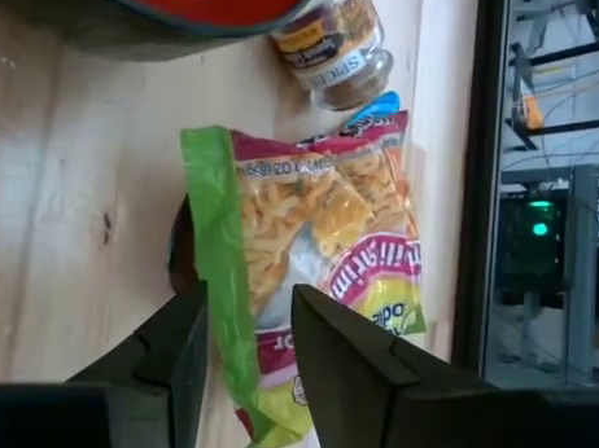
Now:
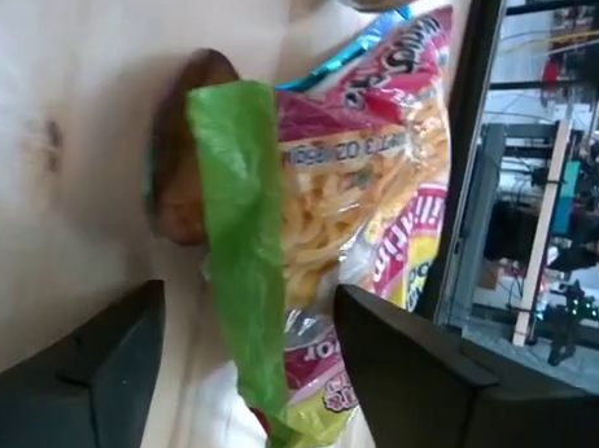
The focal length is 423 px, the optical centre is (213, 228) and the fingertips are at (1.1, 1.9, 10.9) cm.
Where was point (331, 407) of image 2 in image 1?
[298, 400]
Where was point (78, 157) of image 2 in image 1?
[121, 234]
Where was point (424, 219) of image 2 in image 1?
[390, 262]
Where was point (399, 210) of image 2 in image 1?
[357, 243]
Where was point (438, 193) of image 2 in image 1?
[405, 243]
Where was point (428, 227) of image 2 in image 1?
[395, 269]
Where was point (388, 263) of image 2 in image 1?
[350, 285]
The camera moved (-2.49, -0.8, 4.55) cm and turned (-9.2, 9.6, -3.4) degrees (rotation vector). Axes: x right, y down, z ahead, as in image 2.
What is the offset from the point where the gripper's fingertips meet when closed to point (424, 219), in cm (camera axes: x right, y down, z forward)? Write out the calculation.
Same point in image 1: (390, 262)
Lens distortion: small
With the camera's turn undone = (390, 262) rotated by (9.2, -9.6, 3.4) degrees = (311, 202)
Parallax in x = 311 − 424 = -113 px
Pixels from centre = 311 − 213 = 98 px
Depth = (focal length × move right − pixels from centre × move ahead) ÷ parallax = (423 × (-2.49) − 98 × 4.55) ÷ (-113) = (-1053.27 − 445.9) ÷ (-113) = -1499.17 ÷ (-113) = 13.3 cm
Right of the camera = (x − centre x) × depth ÷ focal length = (424 − 213) × 13.3 ÷ 423 = 6.6 cm
Down from the camera = (y − centre y) × depth ÷ focal length = (219 − 228) × 13.3 ÷ 423 = -0.3 cm
Offset = (right, down, depth) − fingertips = (6.6, -0.3, 13.3) − (1.1, 1.9, 10.9) = (5.5, -2.2, 2.4) cm
Between the fingers? no
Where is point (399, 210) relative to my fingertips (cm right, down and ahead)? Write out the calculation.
Same point in image 1: (357, 243)
Lens distortion: small
With the camera's turn undone = (357, 243) rotated by (9.2, -9.6, 3.4) degrees = (283, 182)
Parallax in x = 283 − 399 = -116 px
Pixels from centre = 283 − 213 = 70 px
Depth = (focal length × move right − pixels from centre × move ahead) ÷ parallax = (423 × (-2.49) − 70 × 4.55) ÷ (-116) = (-1053.27 − 318.5) ÷ (-116) = -1371.77 ÷ (-116) = 11.8 cm
Right of the camera = (x − centre x) × depth ÷ focal length = (399 − 213) × 11.8 ÷ 423 = 5.2 cm
Down from the camera = (y − centre y) × depth ÷ focal length = (210 − 228) × 11.8 ÷ 423 = -0.5 cm
Offset = (right, down, depth) − fingertips = (5.2, -0.5, 11.8) − (1.1, 1.9, 10.9) = (4.1, -2.4, 0.9) cm
Between the fingers? no
